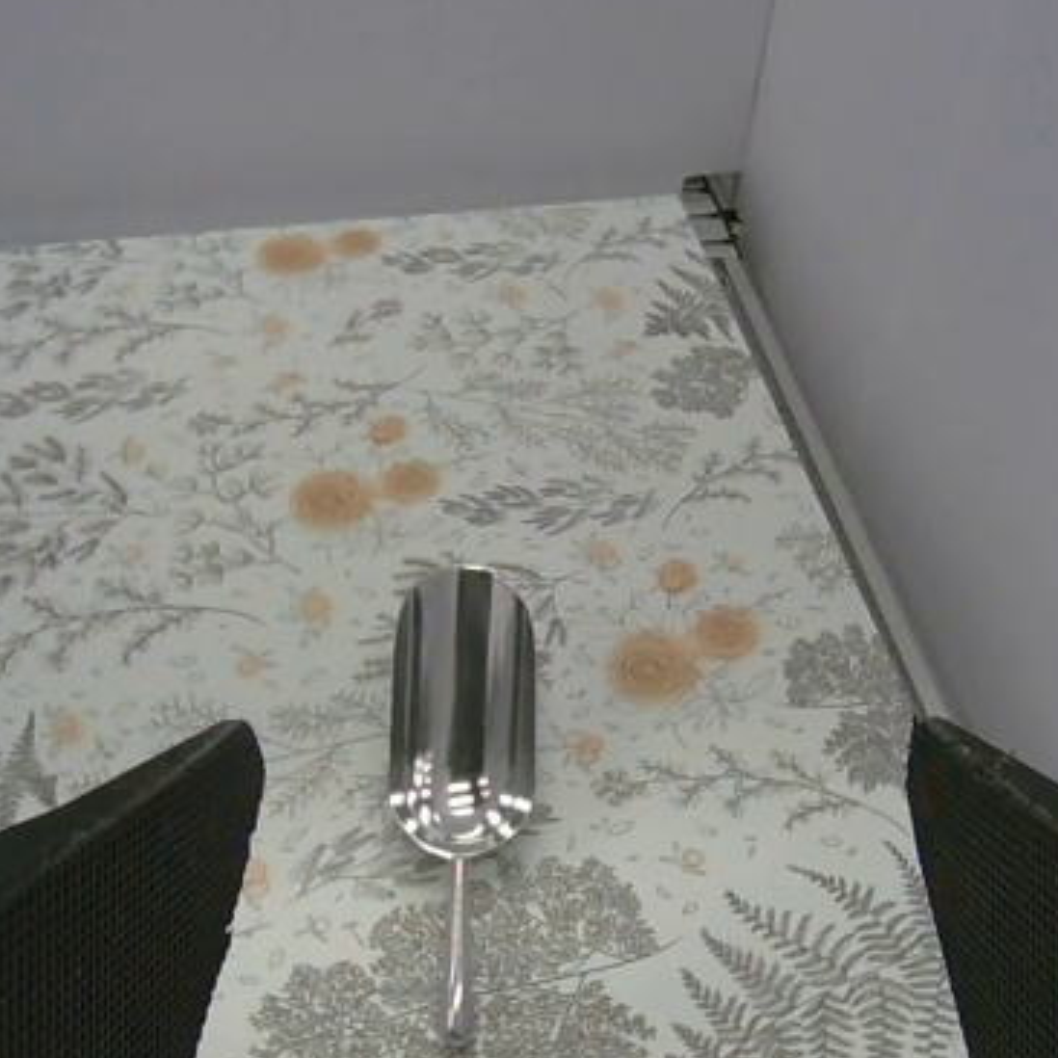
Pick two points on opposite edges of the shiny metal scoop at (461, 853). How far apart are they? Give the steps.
Actual size ~ 17.9 cm
Endpoints: (461, 568), (461, 1044)
Size in the image = 1044 - 568 = 476 px
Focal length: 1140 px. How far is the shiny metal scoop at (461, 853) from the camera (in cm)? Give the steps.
Depth = focal length * actual size / size in the image = 1140 * 17.9 / 476 = 42.9 cm
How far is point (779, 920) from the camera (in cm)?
44.5
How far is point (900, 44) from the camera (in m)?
0.536
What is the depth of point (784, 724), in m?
0.501
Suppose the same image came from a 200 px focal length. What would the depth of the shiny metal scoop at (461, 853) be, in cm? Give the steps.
Depth = focal length * actual size / size in the image = 200 * 17.9 / 476 = 7.5 cm
